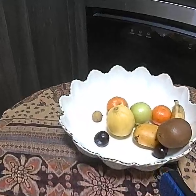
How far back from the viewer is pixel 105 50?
71.8cm

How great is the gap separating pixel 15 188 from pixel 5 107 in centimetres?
30.8

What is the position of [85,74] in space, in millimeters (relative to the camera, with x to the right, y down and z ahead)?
(-50, -94, 828)

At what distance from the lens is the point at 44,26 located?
58.8 centimetres

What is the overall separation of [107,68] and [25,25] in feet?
1.140

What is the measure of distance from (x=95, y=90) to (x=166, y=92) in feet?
0.549

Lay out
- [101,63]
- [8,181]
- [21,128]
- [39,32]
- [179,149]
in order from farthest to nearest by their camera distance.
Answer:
[101,63] > [39,32] > [21,128] > [179,149] > [8,181]

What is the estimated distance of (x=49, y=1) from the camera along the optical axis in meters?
0.570

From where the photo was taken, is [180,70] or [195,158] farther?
[180,70]

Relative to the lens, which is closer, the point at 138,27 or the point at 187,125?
the point at 187,125

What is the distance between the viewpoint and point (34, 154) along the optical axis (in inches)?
14.40

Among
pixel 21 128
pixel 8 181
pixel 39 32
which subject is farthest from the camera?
pixel 39 32

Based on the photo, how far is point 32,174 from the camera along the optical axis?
329 millimetres

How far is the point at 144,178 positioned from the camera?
1.088 ft

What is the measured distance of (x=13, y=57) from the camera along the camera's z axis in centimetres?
52.2

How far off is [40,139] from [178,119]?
10.71 inches

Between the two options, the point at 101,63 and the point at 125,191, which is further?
the point at 101,63

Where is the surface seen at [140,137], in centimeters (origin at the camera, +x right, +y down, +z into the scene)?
(7.9, 7.2, 37.0)

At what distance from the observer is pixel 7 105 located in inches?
21.85

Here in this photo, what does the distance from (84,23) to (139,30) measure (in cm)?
20.4

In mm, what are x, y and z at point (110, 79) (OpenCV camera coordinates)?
(31, -46, 497)

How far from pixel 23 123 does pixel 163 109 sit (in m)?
0.309

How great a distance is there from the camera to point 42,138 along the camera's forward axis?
0.402 m
